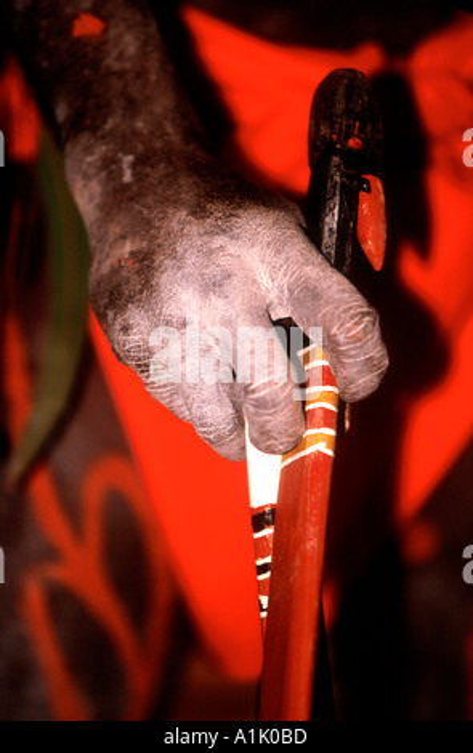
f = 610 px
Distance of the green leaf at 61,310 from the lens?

It's about 264 mm away.

